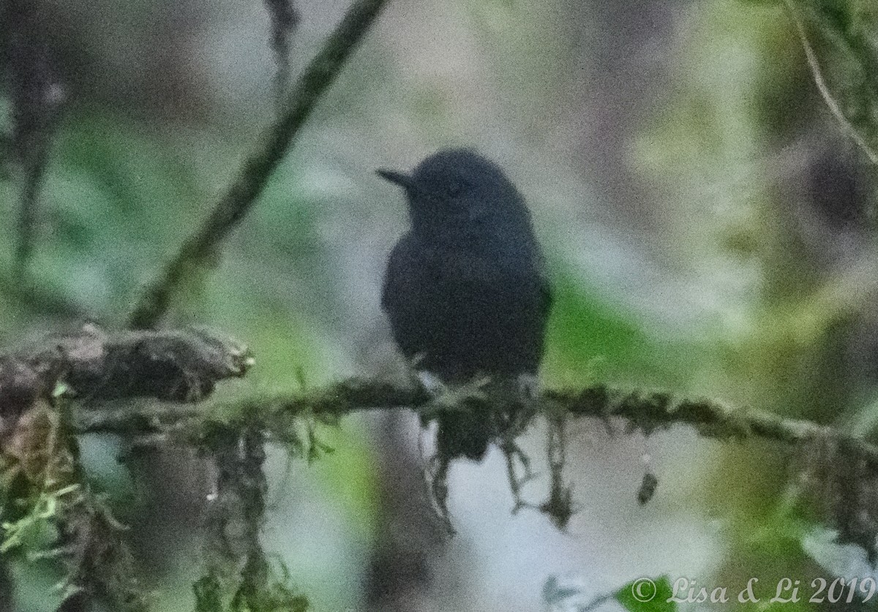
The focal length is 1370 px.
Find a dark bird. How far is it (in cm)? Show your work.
Location: (467, 286)
Edge pixels: (456, 149), (478, 459)
Span in the image = sqrt((478 - 456)^2 + (459 - 149)^2) = 311 px
True span: about 10.5 cm
Distance from the camera = focal length * true span / span in the image = 1370 * 10.5 / 311 = 46.3 cm
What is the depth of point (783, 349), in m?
0.469
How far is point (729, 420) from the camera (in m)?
0.467
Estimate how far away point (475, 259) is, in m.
0.463
